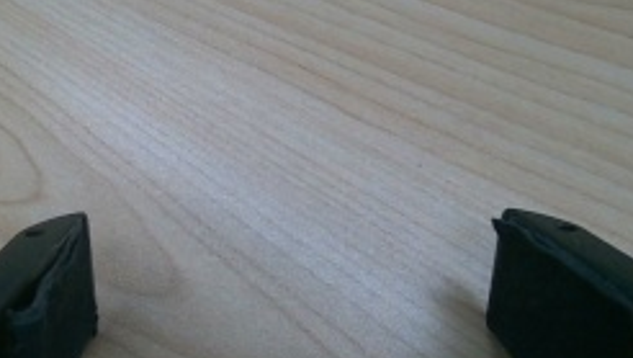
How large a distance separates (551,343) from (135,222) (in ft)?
0.252

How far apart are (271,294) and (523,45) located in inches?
3.61

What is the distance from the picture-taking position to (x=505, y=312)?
0.092 m

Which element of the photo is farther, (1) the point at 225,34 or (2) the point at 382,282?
(1) the point at 225,34

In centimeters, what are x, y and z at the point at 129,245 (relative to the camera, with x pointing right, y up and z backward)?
(-3.7, -1.3, -10.8)

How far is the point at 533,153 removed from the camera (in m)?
0.131

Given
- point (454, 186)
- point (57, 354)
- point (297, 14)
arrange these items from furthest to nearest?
point (297, 14) → point (454, 186) → point (57, 354)

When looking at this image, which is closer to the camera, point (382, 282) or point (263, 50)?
point (382, 282)

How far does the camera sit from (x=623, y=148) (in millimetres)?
134

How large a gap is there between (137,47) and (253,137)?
0.130 feet

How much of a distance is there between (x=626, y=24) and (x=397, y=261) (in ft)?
0.309

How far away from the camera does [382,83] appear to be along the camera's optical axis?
0.450 ft

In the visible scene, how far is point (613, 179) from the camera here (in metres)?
0.129

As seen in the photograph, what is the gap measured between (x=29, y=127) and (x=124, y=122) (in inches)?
0.85

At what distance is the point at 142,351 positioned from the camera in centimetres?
9.7

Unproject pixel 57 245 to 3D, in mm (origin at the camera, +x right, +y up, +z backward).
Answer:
(-36, -9, -74)

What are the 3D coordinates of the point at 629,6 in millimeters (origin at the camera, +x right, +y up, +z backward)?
(81, 45, -159)

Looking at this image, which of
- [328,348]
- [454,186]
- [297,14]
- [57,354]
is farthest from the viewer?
[297,14]

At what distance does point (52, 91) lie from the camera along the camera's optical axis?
126 millimetres

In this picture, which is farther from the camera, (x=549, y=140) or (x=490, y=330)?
(x=549, y=140)

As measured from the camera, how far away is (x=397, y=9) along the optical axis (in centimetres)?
15.1

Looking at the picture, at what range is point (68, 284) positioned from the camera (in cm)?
7.3
